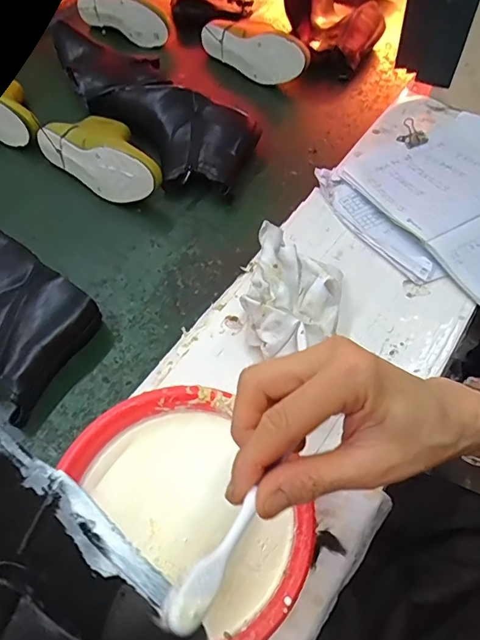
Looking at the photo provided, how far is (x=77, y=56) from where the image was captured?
877 mm

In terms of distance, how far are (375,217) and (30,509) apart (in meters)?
0.497

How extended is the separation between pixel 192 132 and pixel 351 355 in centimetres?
57.6

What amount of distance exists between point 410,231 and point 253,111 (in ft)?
1.357

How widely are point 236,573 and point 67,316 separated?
0.321 m

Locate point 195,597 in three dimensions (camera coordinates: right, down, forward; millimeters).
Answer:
(-18, 114, 197)

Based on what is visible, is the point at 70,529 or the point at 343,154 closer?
the point at 70,529

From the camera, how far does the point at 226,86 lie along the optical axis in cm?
88.6

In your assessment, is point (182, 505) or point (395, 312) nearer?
point (182, 505)

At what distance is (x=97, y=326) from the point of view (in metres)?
0.554

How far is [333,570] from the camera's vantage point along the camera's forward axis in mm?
382

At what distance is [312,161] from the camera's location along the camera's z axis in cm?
70.6

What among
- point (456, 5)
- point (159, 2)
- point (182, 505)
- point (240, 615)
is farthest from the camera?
point (159, 2)

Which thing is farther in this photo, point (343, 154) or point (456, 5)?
point (343, 154)

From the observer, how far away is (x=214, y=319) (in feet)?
1.706

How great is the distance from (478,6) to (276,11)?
54.8 centimetres

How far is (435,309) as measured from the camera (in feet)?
1.716

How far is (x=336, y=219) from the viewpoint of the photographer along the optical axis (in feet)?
1.958

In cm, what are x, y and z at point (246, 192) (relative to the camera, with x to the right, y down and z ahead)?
(0.9, -18.1, 68.1)

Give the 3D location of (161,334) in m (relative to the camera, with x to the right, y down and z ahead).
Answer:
(-0.091, 0.017, 0.553)

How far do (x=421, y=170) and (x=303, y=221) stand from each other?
0.581ft

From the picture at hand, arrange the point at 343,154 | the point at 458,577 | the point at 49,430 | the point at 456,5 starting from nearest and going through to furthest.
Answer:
the point at 458,577
the point at 49,430
the point at 456,5
the point at 343,154

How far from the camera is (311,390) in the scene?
0.238 meters
